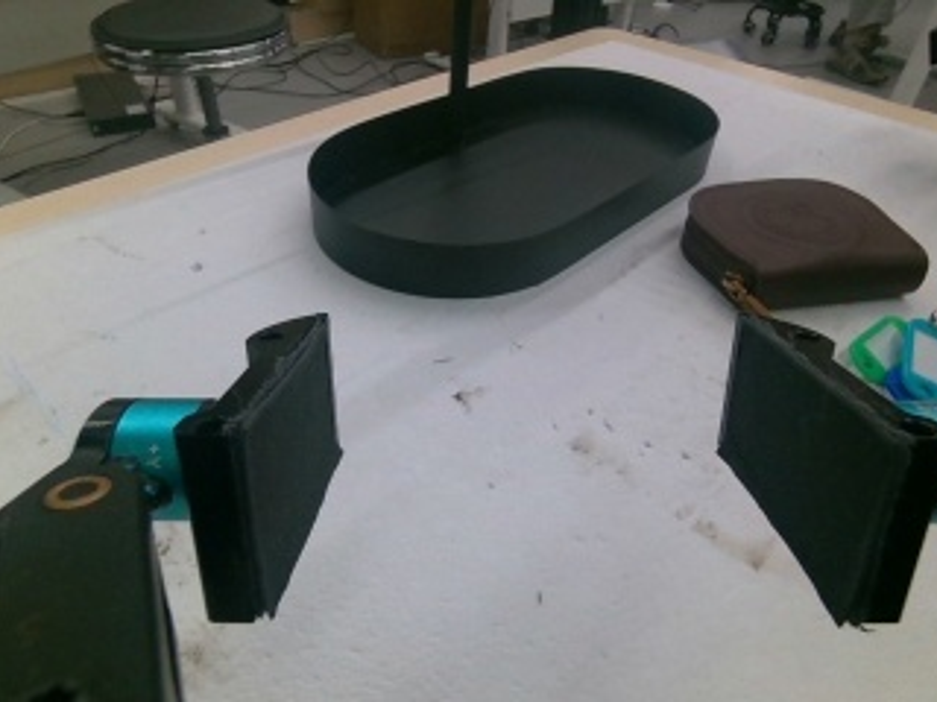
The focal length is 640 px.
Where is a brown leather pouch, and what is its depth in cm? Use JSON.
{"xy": [792, 238], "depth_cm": 31.3}
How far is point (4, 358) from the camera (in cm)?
25.9
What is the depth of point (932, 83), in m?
2.568
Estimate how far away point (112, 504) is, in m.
0.065
